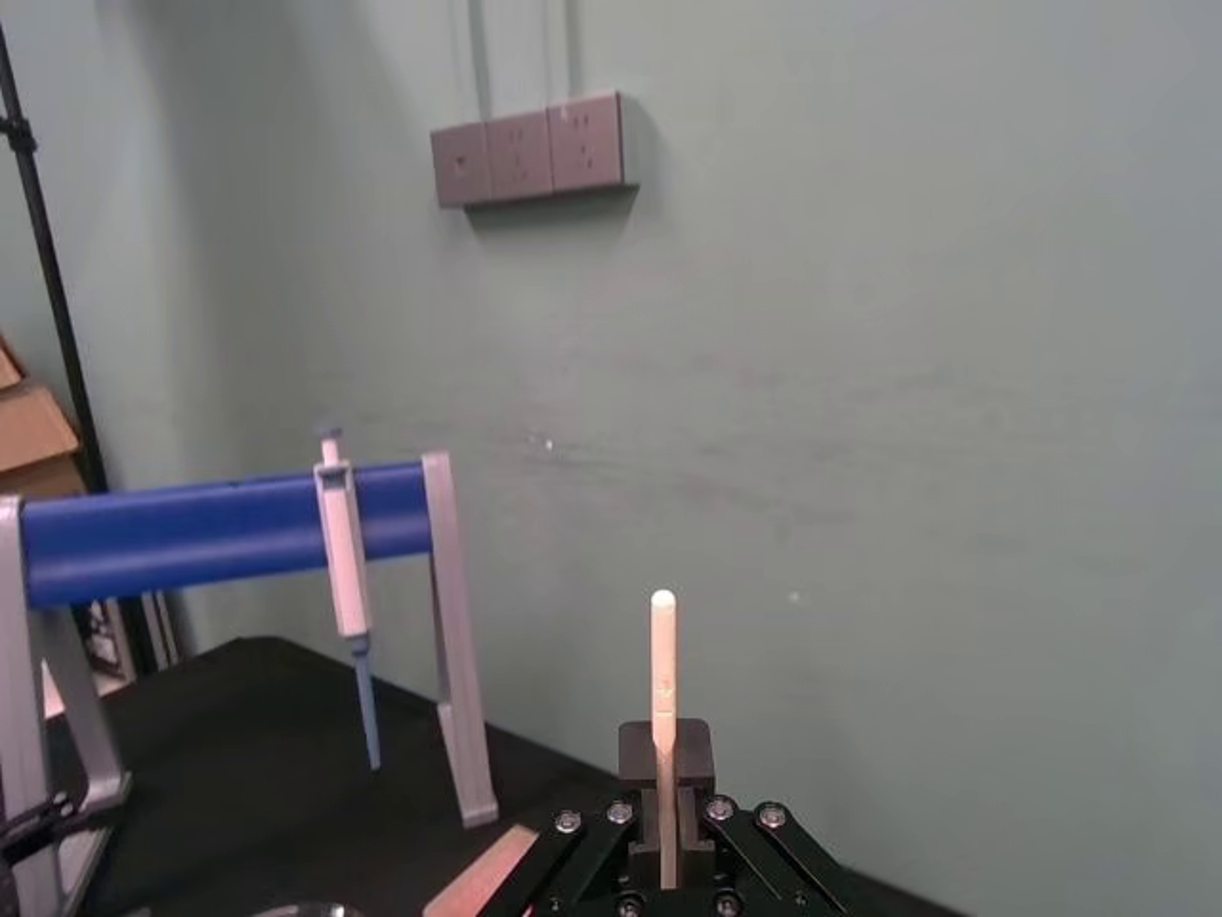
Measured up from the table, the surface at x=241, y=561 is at 21.9 cm.
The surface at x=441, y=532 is 22.0 cm above the table.
